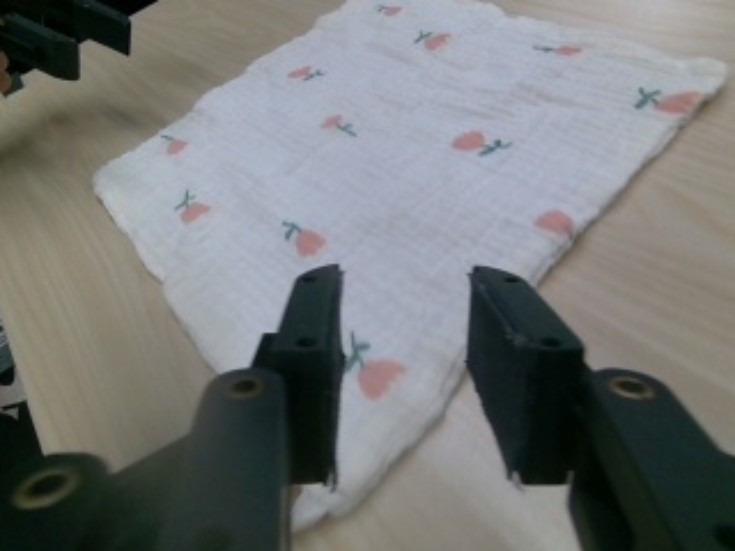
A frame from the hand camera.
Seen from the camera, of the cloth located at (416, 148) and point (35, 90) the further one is point (35, 90).
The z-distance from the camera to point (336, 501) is 15.8 cm.
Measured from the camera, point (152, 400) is 20.0 cm away.
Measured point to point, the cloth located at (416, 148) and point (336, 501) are 17.8 cm apart.
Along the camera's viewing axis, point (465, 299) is 19.6 cm out.
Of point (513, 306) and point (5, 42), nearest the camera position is point (513, 306).
